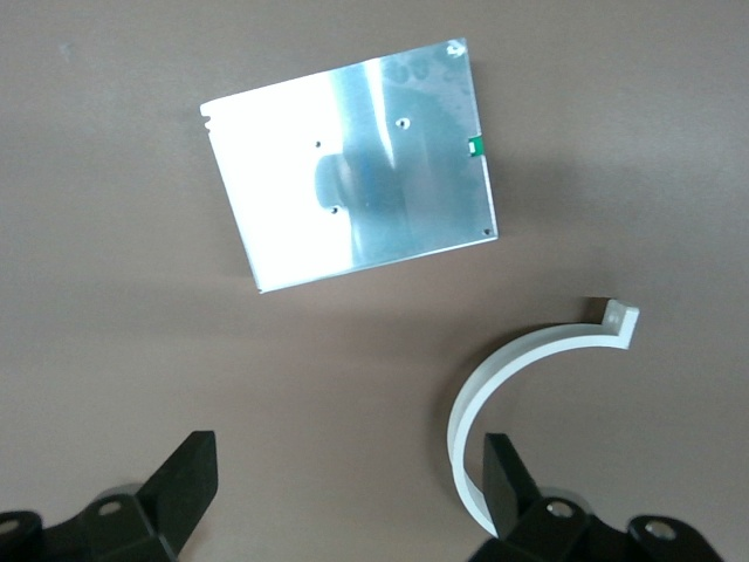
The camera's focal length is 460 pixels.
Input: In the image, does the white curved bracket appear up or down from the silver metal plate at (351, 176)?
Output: down
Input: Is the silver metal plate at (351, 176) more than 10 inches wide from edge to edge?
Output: No
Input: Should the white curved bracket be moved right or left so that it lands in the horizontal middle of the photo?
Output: left
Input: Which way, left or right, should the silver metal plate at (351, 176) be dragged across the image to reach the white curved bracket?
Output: right
